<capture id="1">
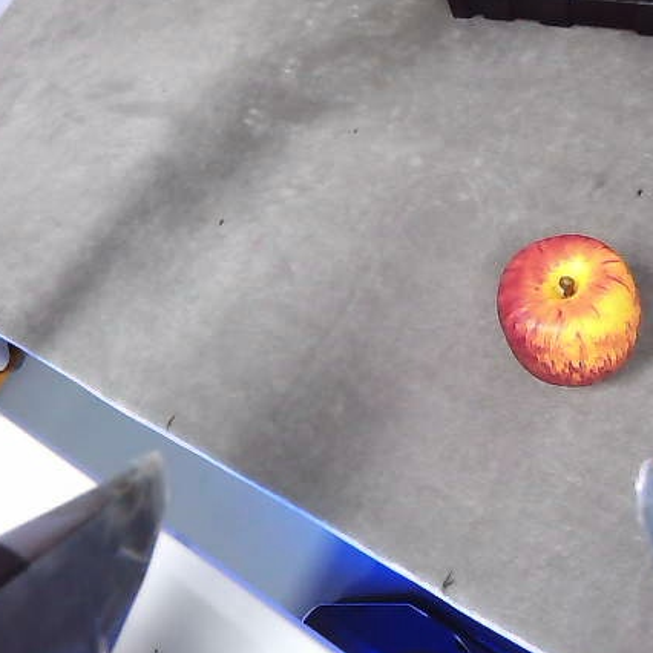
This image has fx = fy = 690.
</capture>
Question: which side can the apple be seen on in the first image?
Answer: Right

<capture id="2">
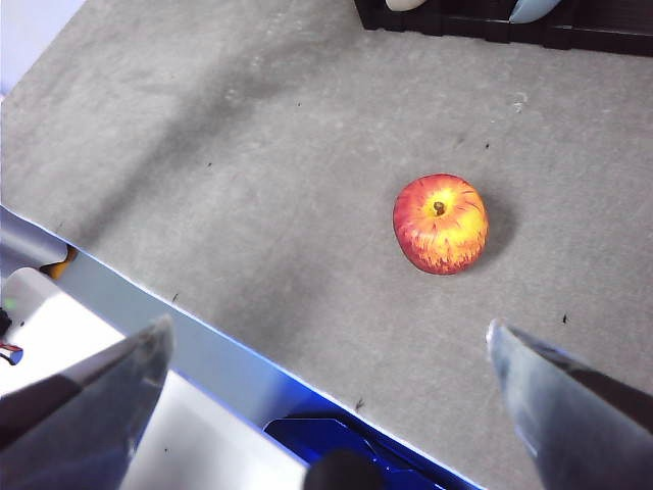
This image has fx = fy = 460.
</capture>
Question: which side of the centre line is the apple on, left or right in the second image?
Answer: Right

